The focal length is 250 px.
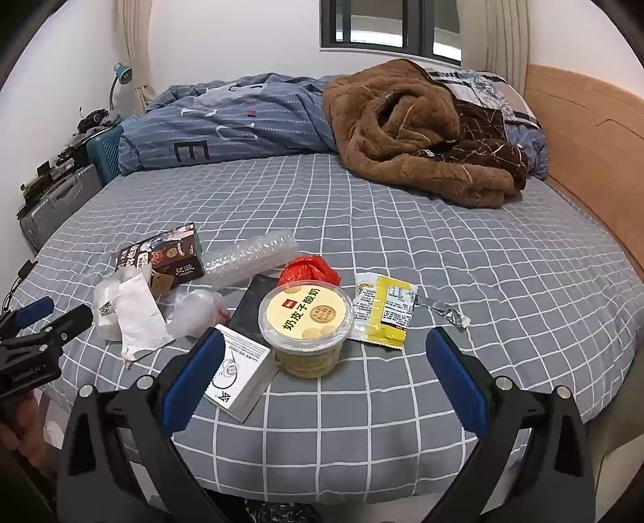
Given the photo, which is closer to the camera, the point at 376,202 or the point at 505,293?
the point at 505,293

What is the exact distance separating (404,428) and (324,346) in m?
0.12

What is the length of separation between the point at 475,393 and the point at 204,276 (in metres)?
0.37

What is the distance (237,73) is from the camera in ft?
2.94

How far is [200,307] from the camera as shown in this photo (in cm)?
22.5

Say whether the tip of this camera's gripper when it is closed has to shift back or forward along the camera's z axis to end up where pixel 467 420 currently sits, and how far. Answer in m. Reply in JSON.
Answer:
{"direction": "back", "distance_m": 0.071}

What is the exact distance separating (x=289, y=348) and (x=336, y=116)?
730 millimetres

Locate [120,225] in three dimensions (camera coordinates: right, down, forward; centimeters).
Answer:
(-53.5, -9.5, 46.7)

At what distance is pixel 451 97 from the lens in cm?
63.4

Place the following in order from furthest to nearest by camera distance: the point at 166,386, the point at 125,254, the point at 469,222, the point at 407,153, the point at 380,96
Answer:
the point at 380,96 → the point at 407,153 → the point at 469,222 → the point at 125,254 → the point at 166,386

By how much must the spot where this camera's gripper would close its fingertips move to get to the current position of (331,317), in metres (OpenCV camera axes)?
(0.002, 0.012, 0.083)

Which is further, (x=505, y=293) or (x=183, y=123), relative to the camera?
(x=183, y=123)

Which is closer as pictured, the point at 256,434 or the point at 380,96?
the point at 256,434

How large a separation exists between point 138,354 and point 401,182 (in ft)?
2.06

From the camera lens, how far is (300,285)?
0.822ft

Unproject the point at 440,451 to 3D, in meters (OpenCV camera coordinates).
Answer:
(0.107, 0.180, 0.166)

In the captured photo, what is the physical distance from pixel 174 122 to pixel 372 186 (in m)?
0.78

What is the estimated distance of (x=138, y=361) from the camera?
218mm

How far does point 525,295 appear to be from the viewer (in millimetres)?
300

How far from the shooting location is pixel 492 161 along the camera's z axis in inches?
19.58

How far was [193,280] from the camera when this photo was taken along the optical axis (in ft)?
1.10

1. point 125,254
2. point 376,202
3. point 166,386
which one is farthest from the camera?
point 376,202

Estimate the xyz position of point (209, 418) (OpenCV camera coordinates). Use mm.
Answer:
(-115, 151, 184)

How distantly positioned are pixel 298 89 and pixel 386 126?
0.36 m

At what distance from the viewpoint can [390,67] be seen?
2.420ft

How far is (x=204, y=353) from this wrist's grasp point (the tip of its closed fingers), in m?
0.07

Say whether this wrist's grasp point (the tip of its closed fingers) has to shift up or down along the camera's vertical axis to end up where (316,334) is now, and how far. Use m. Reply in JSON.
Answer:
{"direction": "down", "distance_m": 0.022}
